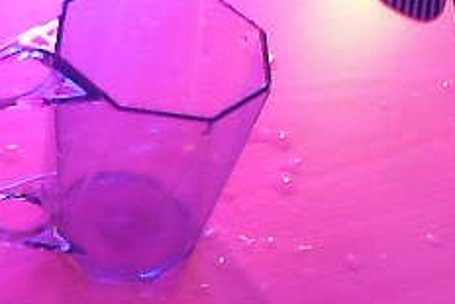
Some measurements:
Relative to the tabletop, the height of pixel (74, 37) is 0.099 m.
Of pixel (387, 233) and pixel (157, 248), pixel (387, 233) is lower.
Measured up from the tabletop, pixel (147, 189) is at 0.062 m.
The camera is 0.301 m above the tabletop.
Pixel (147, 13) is 0.097 m above the tabletop.
